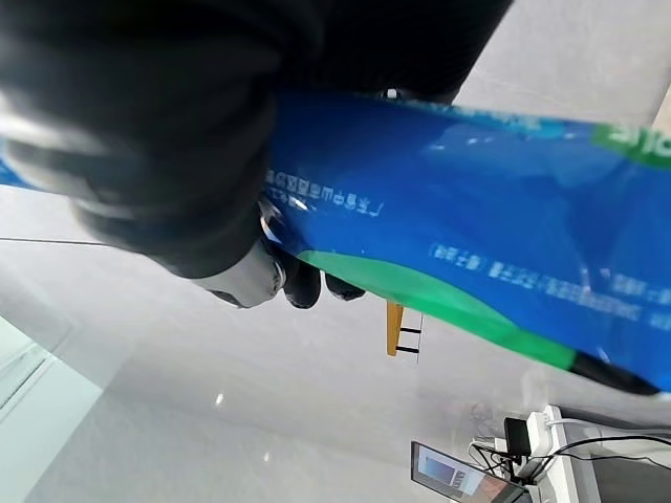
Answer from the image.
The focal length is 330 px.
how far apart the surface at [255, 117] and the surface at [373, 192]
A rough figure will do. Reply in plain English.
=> Approximately 0.03 metres.
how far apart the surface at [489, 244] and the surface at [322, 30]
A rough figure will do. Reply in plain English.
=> Approximately 0.05 metres.
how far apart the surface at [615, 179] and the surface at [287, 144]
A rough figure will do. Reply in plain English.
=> Approximately 0.07 metres.
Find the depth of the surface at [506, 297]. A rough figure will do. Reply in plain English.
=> 0.07 metres or so.
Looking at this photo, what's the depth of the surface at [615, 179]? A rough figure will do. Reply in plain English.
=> The depth is 0.06 metres.
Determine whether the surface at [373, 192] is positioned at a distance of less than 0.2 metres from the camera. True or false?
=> true
